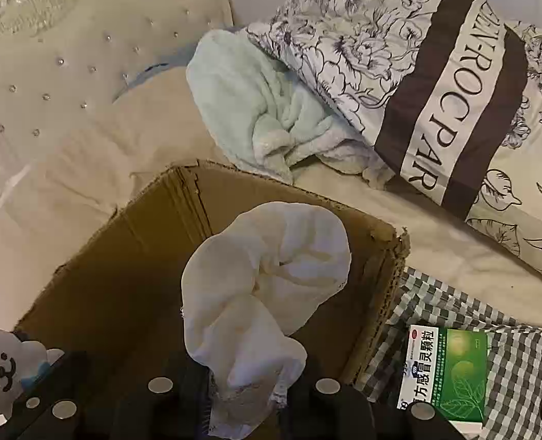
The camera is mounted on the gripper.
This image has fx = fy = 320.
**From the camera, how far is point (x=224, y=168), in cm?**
~28.3 centimeters.

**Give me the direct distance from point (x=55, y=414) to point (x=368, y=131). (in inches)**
~14.7 inches.

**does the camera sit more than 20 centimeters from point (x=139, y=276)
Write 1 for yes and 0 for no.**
1

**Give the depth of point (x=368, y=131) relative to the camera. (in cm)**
~35.1 centimeters.

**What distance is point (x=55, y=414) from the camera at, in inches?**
~2.1 inches.

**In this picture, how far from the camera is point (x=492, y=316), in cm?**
~29.1 centimeters.

